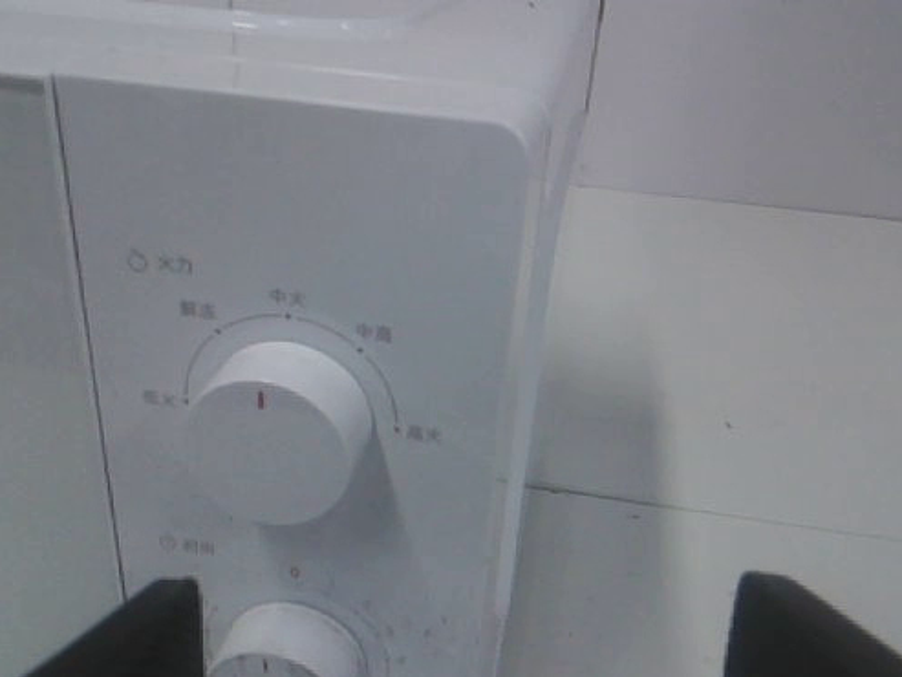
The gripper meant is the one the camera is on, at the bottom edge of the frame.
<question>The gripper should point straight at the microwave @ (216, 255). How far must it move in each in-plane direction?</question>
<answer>49 millimetres to the left, 34 millimetres up.</answer>
